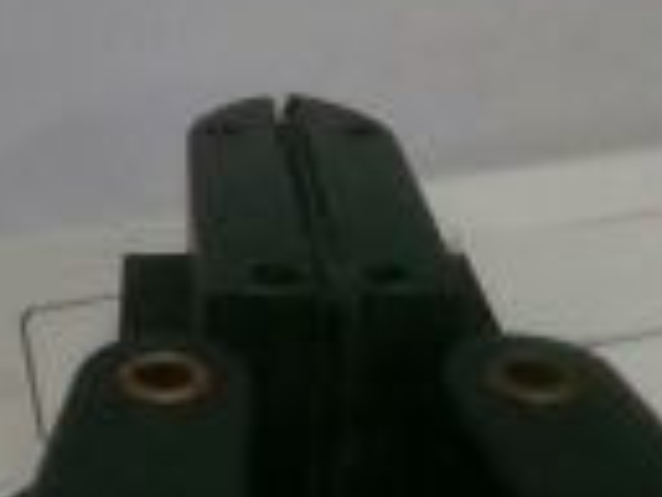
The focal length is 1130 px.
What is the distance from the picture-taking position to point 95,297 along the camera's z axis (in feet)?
0.36

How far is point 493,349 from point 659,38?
0.12 meters

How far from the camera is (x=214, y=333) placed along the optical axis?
7.8 cm

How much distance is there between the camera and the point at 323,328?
0.258 ft

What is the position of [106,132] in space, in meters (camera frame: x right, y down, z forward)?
(-0.031, -0.016, 0.149)

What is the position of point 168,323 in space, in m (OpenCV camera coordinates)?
(-0.012, 0.006, 0.084)

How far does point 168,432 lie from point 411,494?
22 mm

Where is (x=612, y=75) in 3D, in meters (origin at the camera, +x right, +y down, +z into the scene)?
(0.042, -0.027, 0.176)

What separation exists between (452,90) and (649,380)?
0.06 metres

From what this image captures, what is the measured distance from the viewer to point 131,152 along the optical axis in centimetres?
14.8

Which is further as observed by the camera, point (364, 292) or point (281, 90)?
point (281, 90)

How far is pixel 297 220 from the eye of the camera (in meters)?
0.09

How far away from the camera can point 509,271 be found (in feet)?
0.41

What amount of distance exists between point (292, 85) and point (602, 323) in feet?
0.19

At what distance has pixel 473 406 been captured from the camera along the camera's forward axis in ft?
0.23

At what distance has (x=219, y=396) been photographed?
0.07 metres

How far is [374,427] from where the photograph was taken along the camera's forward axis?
0.08 metres

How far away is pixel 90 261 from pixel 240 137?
0.03 meters

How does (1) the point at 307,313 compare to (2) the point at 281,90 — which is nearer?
(1) the point at 307,313

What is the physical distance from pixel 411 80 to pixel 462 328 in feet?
0.30
